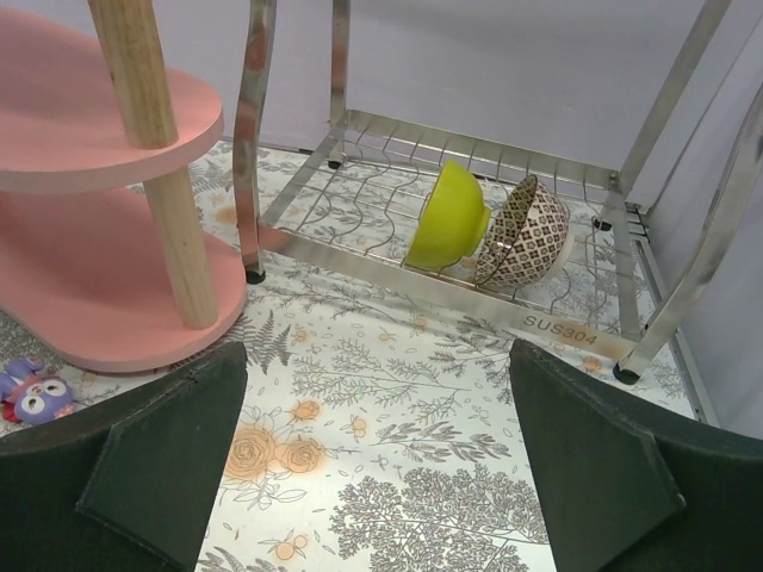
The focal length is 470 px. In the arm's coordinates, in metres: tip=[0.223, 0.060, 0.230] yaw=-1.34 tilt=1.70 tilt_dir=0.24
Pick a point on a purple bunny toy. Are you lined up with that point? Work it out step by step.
Purple bunny toy: pixel (36, 398)
Spot straight below the gripper: below the image
Error right in the image ~ -0.234 m
Error up in the image ~ 0.097 m
Image right, in the arm's axes = (cos(yaw), sin(yaw)) = (cos(-1.34), sin(-1.34)) = (0.229, -0.973)
Image up, in the arm's axes = (-sin(yaw), cos(yaw)) = (0.973, 0.229)
Move = error right * image right + error up * image up = -0.234 * (0.229, -0.973) + 0.097 * (0.973, 0.229) = (0.041, 0.250) m
Target = tip + move = (0.223, 0.060) + (0.041, 0.250) = (0.264, 0.310) m
Length of the move = sqrt(0.041**2 + 0.250**2) = 0.253 m
Lined up (within 0.02 m)? 0.253 >= 0.02, so no
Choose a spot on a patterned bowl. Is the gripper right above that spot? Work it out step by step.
Patterned bowl: pixel (528, 243)
Spot straight below the gripper: below the image
Error right in the image ~ 0.137 m
Error up in the image ~ 0.231 m
Image right, in the arm's axes = (cos(yaw), sin(yaw)) = (cos(-1.34), sin(-1.34)) = (0.229, -0.973)
Image up, in the arm's axes = (-sin(yaw), cos(yaw)) = (0.973, 0.229)
Move = error right * image right + error up * image up = 0.137 * (0.229, -0.973) + 0.231 * (0.973, 0.229) = (0.256, -0.080) m
Target = tip + move = (0.223, 0.060) + (0.256, -0.080) = (0.479, -0.020) m
Length of the move = sqrt(0.256**2 + (-0.080)**2) = 0.268 m
Lined up (within 0.02 m)? 0.268 >= 0.02, so no
